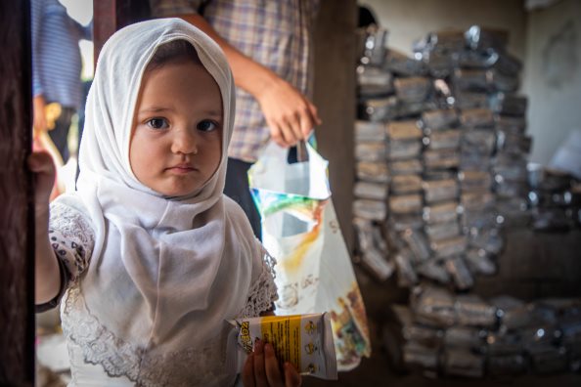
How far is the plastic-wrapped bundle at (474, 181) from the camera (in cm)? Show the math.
Endpoints: (458, 181), (492, 181)
Real span ≈ 20.6 cm
Apparent span = 492 - 458 = 34 px
Focal length ≈ 510 px
Distance from the camera = focal length × real span / apparent span = 510 × 20.6 / 34 = 309.0 cm
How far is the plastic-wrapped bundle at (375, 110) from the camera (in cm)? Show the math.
Endpoints: (357, 112), (397, 107)
Real span ≈ 23.7 cm
Apparent span = √((397 - 357)² + (112 - 107)²) = 40 px
Distance from the camera = focal length × real span / apparent span = 510 × 23.7 / 40 = 302.2 cm
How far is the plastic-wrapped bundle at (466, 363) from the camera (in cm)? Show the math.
Endpoints: (443, 363), (484, 363)
Real span ≈ 22.8 cm
Apparent span = 484 - 443 = 41 px
Distance from the camera = focal length × real span / apparent span = 510 × 22.8 / 41 = 283.6 cm
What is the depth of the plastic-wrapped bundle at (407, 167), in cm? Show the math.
Endpoints: (389, 167), (422, 166)
Real span ≈ 20.0 cm
Apparent span = √((422 - 389)² + (167 - 166)²) = 33 px
Distance from the camera = focal length × real span / apparent span = 510 × 20.0 / 33 = 309.1 cm
